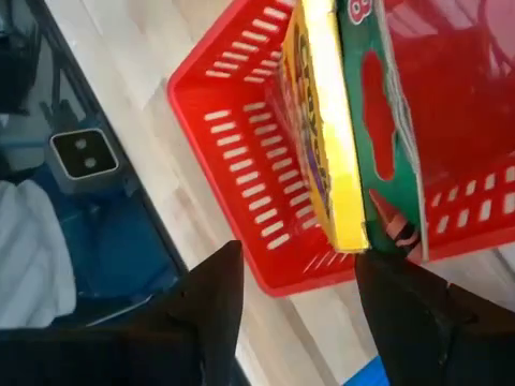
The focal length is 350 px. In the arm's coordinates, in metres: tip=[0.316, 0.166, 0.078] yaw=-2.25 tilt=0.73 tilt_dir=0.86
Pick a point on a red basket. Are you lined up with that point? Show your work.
Red basket: pixel (491, 208)
Where the gripper would land if lowered straight down: (407, 190)
Error right in the picture ≈ 0.039 m
Error up in the picture ≈ 0.010 m, after correcting for the viewing angle (in raw pixels, the point is below the landing spot)
Picture right, in the arm's axes = (cos(yaw), sin(yaw)) = (cos(-2.25), sin(-2.25)) = (-0.628, -0.778)
Picture up, in the arm's axes = (-sin(yaw), cos(yaw)) = (0.778, -0.628)
Move = error right × picture right + error up × picture up = 0.039 × (-0.628, -0.778) + 0.010 × (0.778, -0.628) = (-0.017, -0.037) m
Target = tip + move = (0.316, 0.166) + (-0.017, -0.037) = (0.299, 0.129) m
Distance to move = √((-0.017)² + (-0.037)²) = 0.041 m
Lined up (within 0.02 m)? 0.041 ≥ 0.02, so no
